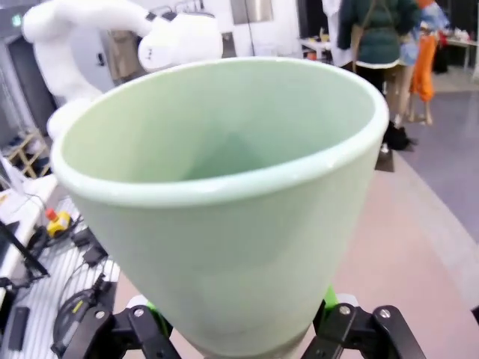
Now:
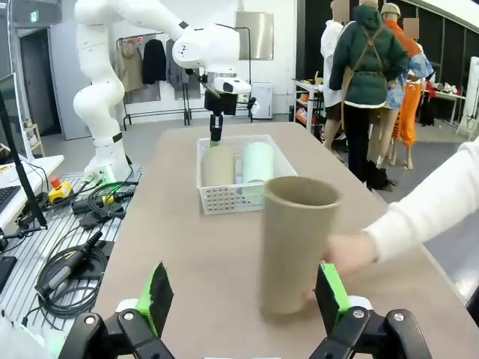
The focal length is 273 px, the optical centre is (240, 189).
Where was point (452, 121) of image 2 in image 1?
[466, 68]
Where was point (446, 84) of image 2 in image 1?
[456, 30]
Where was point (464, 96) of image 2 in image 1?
[475, 42]
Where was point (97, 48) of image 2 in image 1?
[61, 63]
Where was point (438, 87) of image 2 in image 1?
[448, 34]
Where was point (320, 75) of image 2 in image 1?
[326, 32]
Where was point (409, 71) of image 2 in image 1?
[422, 24]
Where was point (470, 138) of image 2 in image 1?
out of view
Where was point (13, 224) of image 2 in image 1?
[19, 268]
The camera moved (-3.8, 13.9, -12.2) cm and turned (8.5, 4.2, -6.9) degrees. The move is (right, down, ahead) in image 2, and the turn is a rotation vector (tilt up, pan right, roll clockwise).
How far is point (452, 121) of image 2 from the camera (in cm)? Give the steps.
Same point in image 1: (466, 68)
Lens distortion: too large to triangulate
Estimated depth ≈ 411.0 cm
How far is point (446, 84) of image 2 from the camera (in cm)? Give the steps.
Same point in image 1: (456, 30)
Lens distortion: too large to triangulate
Estimated depth ≈ 379.7 cm
